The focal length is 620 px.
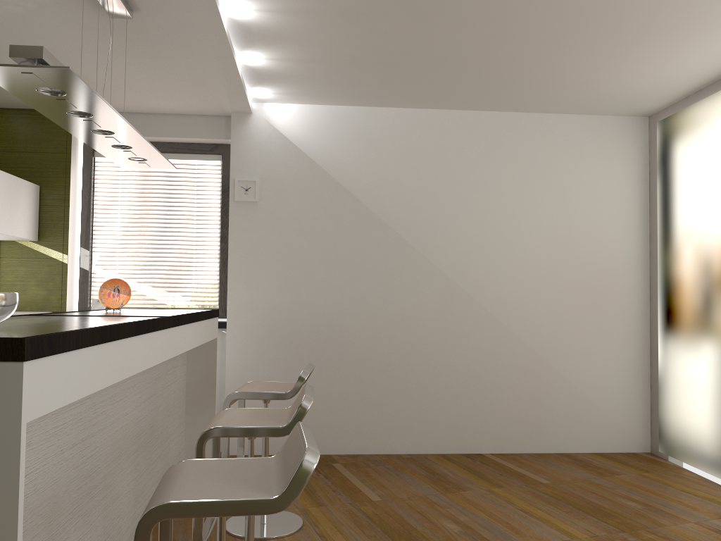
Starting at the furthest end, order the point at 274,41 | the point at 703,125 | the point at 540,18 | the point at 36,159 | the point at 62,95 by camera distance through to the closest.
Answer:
the point at 36,159 > the point at 703,125 > the point at 274,41 > the point at 540,18 > the point at 62,95

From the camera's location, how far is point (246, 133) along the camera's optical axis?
4912 mm

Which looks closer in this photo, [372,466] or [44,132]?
[372,466]

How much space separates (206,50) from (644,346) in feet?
13.2

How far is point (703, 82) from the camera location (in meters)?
4.35

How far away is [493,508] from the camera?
12.0ft

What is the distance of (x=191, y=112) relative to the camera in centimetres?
492

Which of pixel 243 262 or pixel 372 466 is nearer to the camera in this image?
pixel 372 466

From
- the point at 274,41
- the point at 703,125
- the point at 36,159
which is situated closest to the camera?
the point at 274,41

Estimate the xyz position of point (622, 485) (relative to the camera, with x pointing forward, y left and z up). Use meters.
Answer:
(4.16, -1.74, -1.43)

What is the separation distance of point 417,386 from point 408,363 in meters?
0.20

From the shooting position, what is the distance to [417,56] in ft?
12.9

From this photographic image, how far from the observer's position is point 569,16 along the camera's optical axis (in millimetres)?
3355

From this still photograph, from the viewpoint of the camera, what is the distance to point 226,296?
16.8 feet

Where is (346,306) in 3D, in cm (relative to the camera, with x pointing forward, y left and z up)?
(492, 11, -29)

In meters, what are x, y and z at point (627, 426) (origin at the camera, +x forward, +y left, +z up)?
(5.06, -2.16, -1.26)

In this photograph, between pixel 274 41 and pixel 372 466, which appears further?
pixel 372 466

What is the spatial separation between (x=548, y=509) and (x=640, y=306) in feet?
7.13

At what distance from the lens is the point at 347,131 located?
16.3ft

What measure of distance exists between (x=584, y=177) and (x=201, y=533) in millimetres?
4091

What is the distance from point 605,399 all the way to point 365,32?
11.2 ft

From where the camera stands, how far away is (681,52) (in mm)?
3821

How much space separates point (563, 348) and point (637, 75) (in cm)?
213
